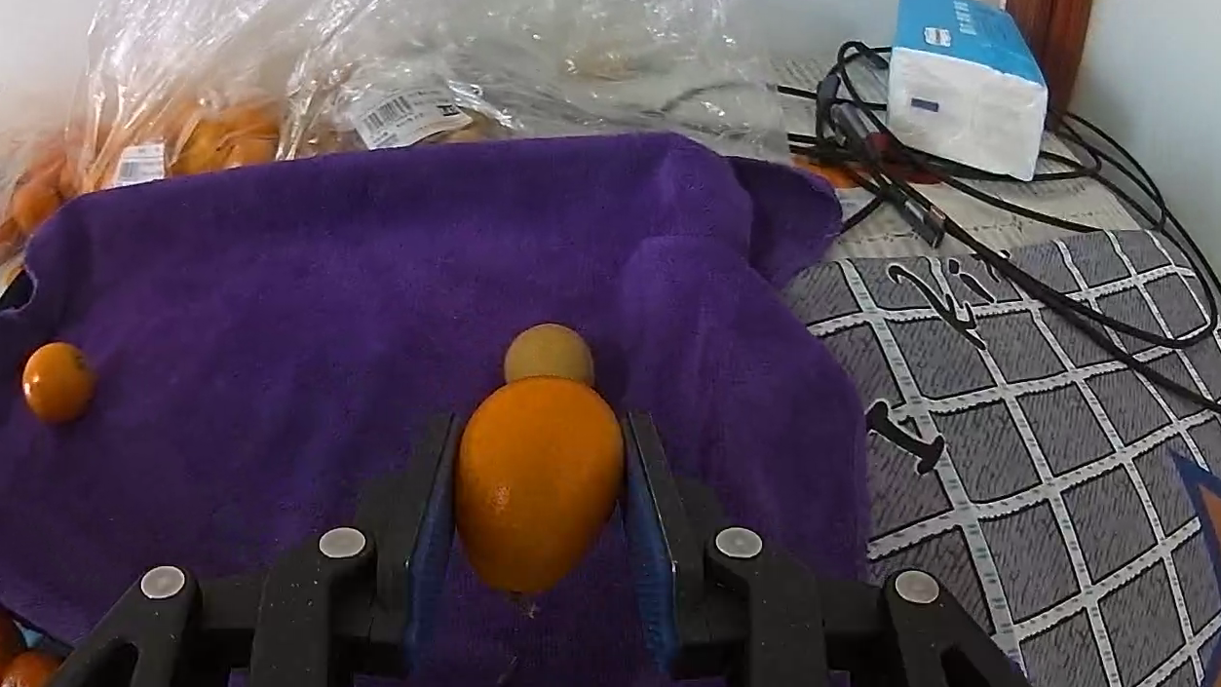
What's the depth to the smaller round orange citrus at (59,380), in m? It's 0.18 m away.
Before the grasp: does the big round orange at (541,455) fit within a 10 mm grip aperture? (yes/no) no
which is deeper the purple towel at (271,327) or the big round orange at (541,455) It would be the purple towel.
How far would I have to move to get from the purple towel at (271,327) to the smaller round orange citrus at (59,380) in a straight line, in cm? 10 cm or so.
